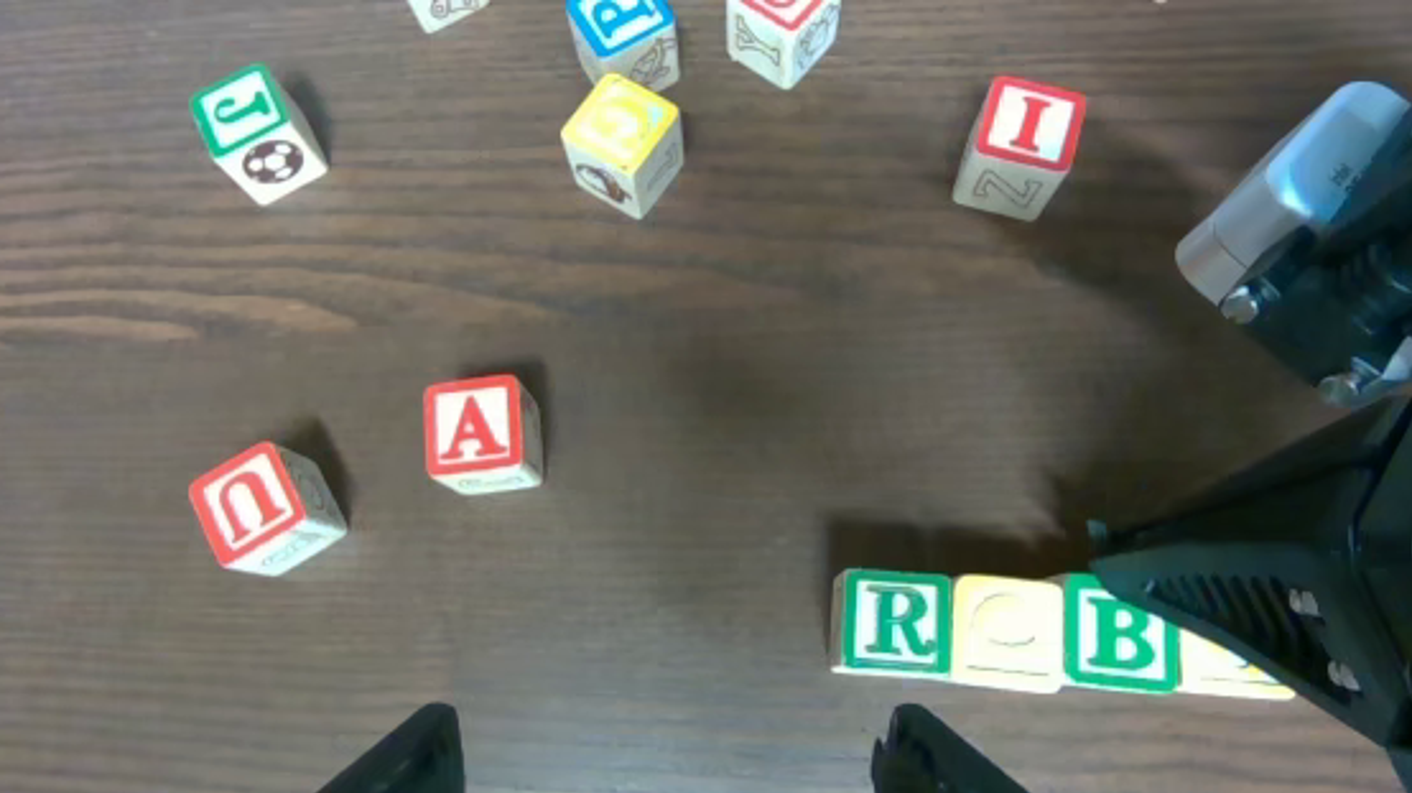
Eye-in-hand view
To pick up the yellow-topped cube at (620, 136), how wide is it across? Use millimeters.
About 41mm across.
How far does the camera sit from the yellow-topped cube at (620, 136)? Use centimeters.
Around 27.4cm.
